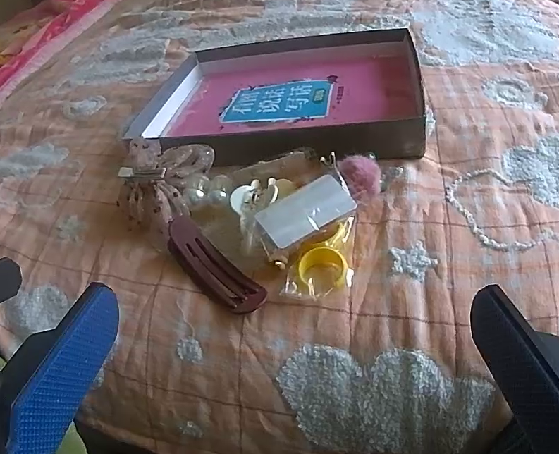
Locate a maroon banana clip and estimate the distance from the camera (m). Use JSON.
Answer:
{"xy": [218, 267], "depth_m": 0.337}

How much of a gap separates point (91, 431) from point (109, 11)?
1169 millimetres

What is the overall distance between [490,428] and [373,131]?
25.8 centimetres

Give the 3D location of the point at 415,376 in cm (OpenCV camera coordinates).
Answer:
(8.7, 10.1, 26.4)

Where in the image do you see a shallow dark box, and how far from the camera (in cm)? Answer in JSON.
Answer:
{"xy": [321, 144], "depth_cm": 38.1}

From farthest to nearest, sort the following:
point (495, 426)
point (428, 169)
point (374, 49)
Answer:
point (374, 49)
point (428, 169)
point (495, 426)

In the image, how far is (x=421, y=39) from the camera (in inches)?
21.83

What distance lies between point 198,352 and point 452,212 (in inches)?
8.77

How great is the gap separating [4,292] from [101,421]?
8.45 inches

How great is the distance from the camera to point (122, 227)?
15.35 inches

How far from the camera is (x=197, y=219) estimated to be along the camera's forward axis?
0.386m

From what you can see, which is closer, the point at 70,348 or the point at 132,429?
the point at 70,348

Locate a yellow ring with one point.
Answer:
[324, 267]

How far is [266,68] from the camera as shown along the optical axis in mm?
559

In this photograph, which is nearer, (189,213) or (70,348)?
(70,348)

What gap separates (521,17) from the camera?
0.562 m

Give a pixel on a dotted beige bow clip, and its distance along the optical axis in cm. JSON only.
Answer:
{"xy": [158, 186], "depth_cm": 35.7}

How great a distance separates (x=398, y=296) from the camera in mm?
291

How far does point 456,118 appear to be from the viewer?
1.320 ft

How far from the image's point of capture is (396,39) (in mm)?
507

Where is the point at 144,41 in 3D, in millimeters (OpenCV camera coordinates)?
(-270, -357, 764)
